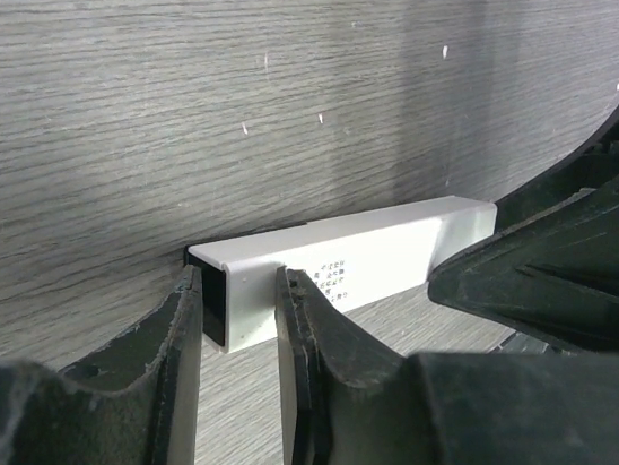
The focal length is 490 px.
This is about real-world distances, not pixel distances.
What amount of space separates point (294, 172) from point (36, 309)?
9.6 centimetres

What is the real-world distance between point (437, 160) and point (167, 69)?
5.74 inches

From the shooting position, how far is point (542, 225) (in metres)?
0.182

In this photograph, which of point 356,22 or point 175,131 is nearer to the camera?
point 175,131

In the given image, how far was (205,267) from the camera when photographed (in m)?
0.145

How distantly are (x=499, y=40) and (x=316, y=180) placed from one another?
13.8 centimetres

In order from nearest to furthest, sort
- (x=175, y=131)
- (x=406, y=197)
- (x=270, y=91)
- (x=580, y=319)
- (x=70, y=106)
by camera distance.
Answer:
(x=70, y=106), (x=175, y=131), (x=270, y=91), (x=580, y=319), (x=406, y=197)

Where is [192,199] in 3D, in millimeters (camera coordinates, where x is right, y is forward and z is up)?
(-37, 151, 10)

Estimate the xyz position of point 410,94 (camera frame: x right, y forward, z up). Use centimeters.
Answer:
(4.3, 21.3, 5.9)

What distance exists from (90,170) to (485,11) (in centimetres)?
20.1

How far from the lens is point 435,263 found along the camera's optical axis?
8.15 inches

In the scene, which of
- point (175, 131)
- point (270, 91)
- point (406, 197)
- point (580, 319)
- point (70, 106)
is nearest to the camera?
point (70, 106)

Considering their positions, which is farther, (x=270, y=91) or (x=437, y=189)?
(x=437, y=189)

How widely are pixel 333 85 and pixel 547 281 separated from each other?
0.106 m

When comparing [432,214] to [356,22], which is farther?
[432,214]

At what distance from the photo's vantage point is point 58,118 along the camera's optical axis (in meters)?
0.117

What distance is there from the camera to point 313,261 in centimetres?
15.9

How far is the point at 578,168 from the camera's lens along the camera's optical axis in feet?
0.742

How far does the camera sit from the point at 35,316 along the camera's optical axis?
0.410ft

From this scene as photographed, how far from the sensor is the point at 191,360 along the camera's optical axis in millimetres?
99

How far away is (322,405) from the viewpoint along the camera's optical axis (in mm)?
73

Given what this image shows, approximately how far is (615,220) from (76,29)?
175 millimetres

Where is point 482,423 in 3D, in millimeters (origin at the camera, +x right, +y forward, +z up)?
(12, 35, -13)
